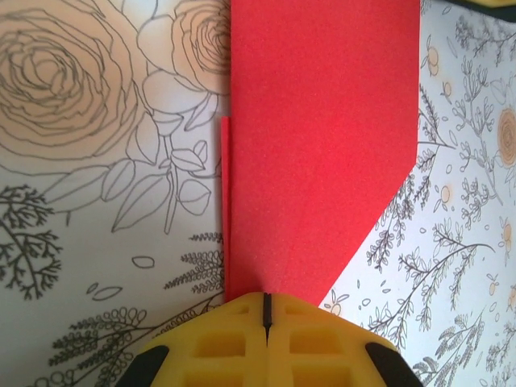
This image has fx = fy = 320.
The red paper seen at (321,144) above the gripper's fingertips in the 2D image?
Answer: Yes.
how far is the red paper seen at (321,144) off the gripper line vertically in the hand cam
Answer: Jog 3.9 cm up.
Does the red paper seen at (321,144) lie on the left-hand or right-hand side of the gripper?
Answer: Right, as far as I can tell.
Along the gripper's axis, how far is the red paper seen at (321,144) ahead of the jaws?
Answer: Still 3.8 cm.
